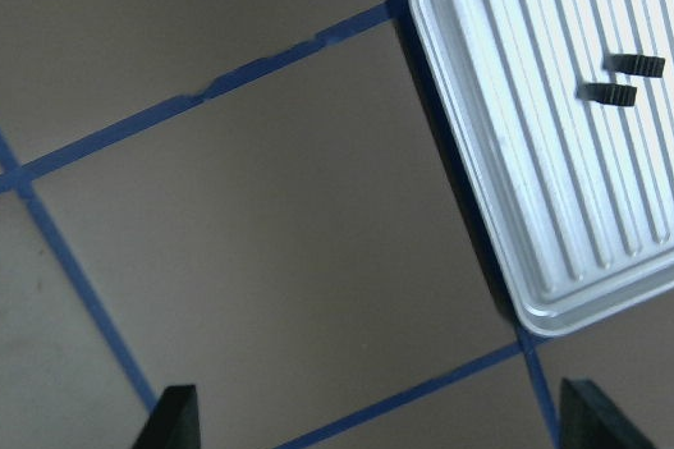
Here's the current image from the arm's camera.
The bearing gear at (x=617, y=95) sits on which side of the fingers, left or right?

Right

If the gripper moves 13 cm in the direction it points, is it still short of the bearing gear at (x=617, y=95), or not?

Yes

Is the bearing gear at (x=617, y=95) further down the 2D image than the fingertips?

No

